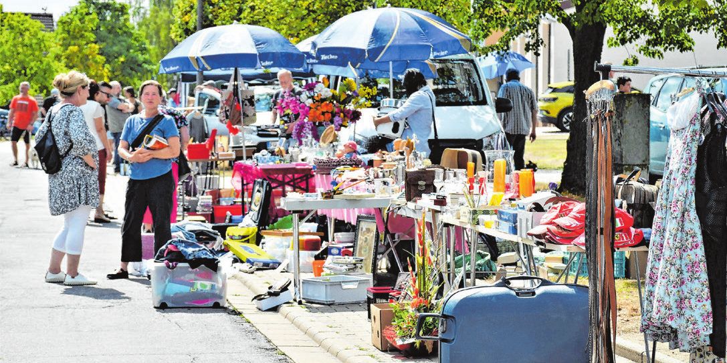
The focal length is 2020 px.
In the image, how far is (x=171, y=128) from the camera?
1950cm

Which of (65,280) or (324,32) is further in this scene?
(324,32)

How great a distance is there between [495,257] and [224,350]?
18.6ft

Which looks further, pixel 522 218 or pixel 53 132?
pixel 53 132

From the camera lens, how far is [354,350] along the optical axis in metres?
13.8

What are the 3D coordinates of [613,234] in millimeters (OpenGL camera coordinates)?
(1222, -261, -9859)

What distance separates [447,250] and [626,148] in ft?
22.4

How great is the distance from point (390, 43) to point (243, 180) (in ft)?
9.92

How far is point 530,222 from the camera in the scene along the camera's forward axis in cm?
1208

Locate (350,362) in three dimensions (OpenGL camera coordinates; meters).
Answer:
(-0.09, -1.19, -13.24)

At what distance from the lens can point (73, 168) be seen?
63.0ft

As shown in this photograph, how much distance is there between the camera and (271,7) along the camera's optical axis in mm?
48937

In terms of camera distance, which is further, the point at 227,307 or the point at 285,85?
the point at 285,85

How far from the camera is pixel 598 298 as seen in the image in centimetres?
970

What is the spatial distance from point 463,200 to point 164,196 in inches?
227

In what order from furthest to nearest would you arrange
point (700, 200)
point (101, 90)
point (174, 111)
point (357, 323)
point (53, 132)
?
point (101, 90), point (174, 111), point (53, 132), point (357, 323), point (700, 200)

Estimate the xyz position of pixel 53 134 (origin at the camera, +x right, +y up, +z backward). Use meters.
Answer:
(-2.94, 0.44, -19.14)

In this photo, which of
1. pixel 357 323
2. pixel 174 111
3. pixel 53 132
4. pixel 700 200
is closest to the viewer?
pixel 700 200

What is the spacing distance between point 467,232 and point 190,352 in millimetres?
2538

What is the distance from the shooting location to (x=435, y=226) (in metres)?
15.3

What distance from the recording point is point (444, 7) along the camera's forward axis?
43656 mm

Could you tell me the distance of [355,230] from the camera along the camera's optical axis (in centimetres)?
2025

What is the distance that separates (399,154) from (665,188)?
388 inches
